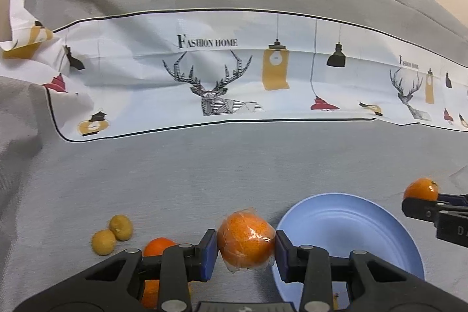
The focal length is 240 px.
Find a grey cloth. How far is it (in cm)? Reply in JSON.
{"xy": [56, 190], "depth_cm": 26.1}
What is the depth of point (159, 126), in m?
0.399
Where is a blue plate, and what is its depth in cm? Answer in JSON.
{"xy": [339, 223], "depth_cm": 29.6}
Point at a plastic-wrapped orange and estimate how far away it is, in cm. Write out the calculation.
Pixel: (245, 237)
Opposite edges: (246, 210), (246, 268)
Apparent size = 268 - 210 = 58 px
Physical size ≈ 3.6 cm
Depth = focal length × physical size / apparent size = 240 × 3.6 / 58 = 14.9 cm
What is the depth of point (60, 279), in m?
0.186
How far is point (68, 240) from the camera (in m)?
0.222
